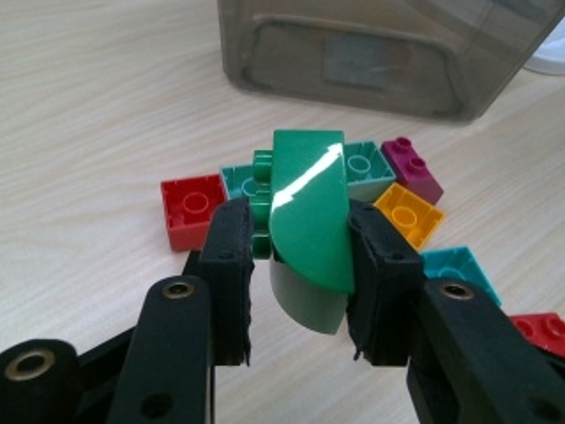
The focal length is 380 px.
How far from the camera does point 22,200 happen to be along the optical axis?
0.20m

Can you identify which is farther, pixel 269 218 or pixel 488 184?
pixel 488 184

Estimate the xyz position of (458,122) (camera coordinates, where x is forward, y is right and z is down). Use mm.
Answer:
(294, 131, -67)

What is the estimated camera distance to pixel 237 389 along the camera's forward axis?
0.16 meters

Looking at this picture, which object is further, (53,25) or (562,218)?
(53,25)

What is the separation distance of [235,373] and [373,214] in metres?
0.10

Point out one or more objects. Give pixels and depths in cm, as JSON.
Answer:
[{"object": "red brick", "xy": [191, 209], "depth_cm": 19.7}, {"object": "green curved brick", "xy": [311, 212], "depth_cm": 10.5}]

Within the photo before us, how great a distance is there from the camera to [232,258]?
7.8 centimetres

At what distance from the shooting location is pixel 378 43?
241mm

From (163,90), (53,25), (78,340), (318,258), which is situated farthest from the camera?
(53,25)

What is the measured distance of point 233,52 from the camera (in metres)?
0.26

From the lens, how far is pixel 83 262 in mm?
188

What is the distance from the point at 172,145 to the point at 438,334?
8.42 inches

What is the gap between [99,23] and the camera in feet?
1.07

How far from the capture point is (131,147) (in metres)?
0.24

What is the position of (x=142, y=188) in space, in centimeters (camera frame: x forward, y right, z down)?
(22.1, -8.3, -1.4)

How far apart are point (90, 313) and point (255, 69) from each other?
0.19 m

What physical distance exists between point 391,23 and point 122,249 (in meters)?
0.20
